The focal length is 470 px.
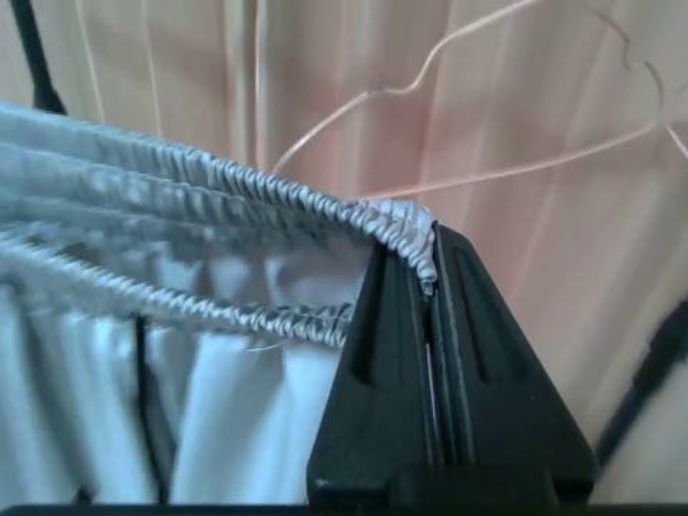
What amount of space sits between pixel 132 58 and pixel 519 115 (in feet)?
2.10

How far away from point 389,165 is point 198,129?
351 mm

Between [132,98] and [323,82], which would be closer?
[323,82]

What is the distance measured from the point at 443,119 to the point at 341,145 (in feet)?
0.55

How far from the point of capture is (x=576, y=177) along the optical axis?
583 mm

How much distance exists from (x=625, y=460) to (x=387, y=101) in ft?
2.49

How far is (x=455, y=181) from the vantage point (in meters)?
0.66

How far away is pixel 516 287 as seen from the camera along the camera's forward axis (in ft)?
2.34

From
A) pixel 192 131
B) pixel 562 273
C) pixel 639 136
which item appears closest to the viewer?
pixel 639 136

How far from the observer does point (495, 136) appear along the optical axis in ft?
1.98

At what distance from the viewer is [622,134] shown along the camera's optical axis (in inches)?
20.94

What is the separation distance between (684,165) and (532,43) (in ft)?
0.78

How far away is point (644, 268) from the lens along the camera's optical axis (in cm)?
60.7

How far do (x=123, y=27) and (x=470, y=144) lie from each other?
59.2 cm

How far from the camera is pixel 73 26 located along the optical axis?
80.3 centimetres

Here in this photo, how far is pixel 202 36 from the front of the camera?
70.7cm

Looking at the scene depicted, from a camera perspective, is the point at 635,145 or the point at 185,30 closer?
the point at 635,145

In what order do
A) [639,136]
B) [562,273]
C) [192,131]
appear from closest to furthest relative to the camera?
[639,136]
[562,273]
[192,131]

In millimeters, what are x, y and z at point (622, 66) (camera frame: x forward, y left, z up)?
(499, -322, 221)

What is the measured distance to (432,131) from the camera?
637 millimetres

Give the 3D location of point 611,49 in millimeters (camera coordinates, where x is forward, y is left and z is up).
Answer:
(497, -307, 240)

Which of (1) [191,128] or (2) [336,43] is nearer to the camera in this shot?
(2) [336,43]

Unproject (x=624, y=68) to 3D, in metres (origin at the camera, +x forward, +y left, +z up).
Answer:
(0.499, -0.324, 0.220)
